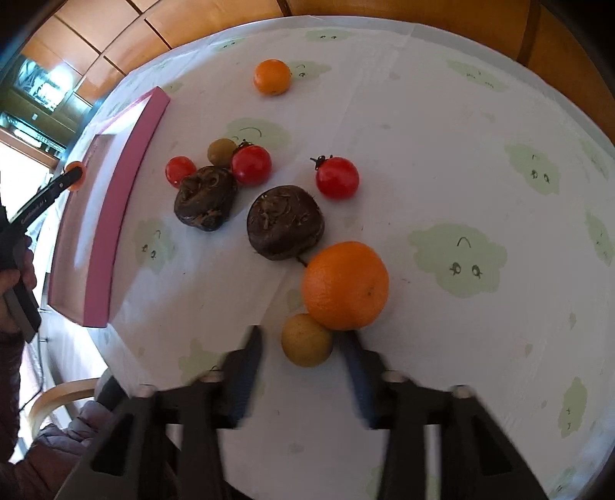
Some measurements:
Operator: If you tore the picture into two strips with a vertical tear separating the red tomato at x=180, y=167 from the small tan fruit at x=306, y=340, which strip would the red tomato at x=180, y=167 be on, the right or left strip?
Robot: left
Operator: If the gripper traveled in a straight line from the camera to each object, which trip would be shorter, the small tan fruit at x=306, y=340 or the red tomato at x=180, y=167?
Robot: the small tan fruit
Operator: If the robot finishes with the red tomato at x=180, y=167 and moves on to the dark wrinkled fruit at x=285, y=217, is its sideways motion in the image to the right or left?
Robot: right
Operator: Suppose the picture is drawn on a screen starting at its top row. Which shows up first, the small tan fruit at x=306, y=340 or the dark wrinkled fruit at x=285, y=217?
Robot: the dark wrinkled fruit
